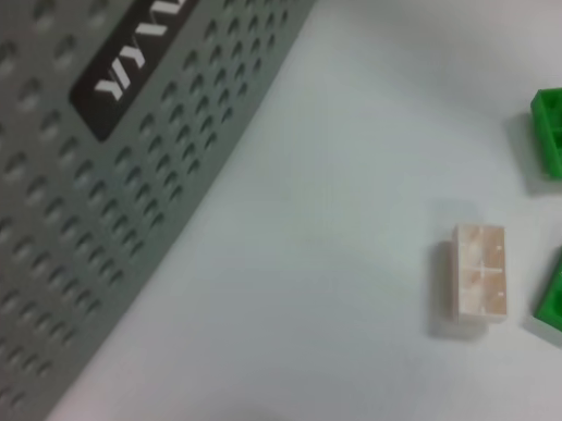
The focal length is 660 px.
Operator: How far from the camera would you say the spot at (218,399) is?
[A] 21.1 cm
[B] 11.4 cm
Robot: [A]
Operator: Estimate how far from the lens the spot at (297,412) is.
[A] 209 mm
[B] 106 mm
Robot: [A]
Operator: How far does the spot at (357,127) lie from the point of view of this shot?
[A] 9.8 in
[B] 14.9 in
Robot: [A]
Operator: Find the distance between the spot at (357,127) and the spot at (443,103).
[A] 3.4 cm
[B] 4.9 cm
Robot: [A]
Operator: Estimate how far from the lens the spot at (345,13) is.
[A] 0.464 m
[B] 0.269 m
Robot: [B]
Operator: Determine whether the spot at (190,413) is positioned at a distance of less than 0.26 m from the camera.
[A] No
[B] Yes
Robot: [B]
